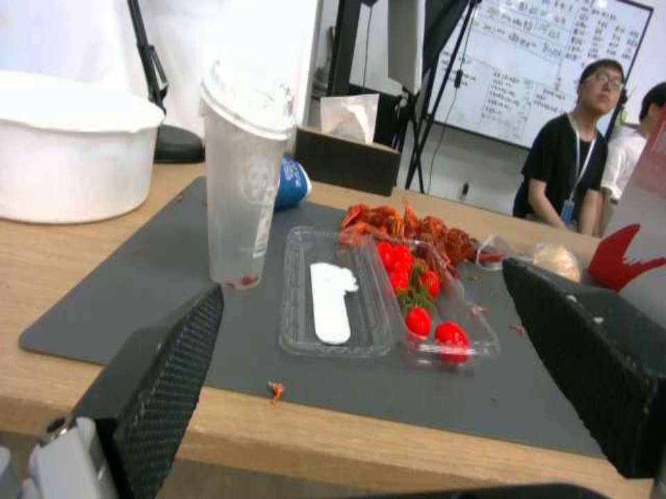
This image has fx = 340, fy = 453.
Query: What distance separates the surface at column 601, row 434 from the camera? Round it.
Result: The surface at column 601, row 434 sits about 8 centimetres away.
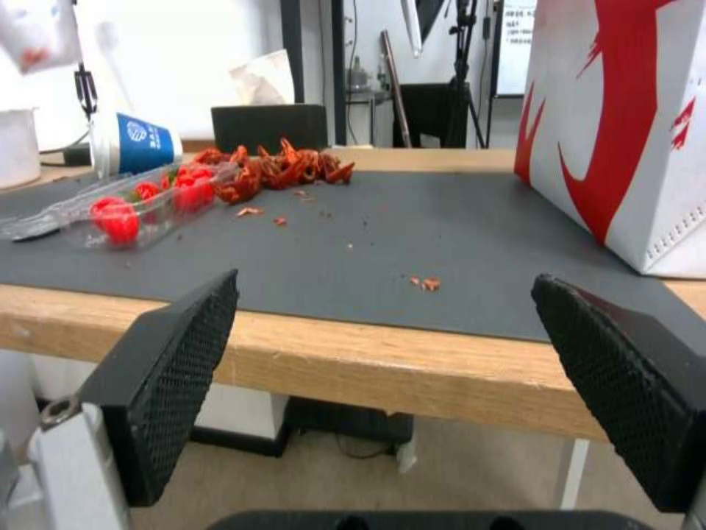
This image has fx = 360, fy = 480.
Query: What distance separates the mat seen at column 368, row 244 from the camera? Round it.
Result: The mat seen at column 368, row 244 sits about 32 centimetres away.
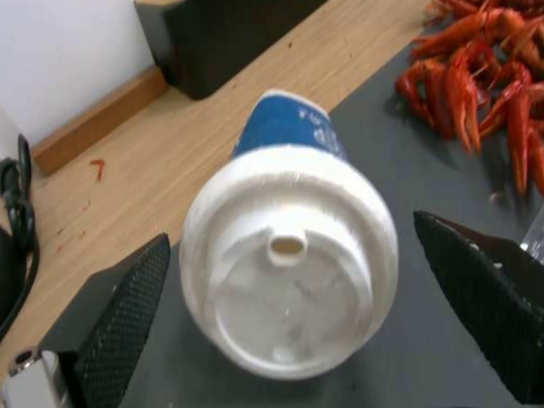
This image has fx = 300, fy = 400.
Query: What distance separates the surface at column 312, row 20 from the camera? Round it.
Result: The surface at column 312, row 20 sits about 39 centimetres away.
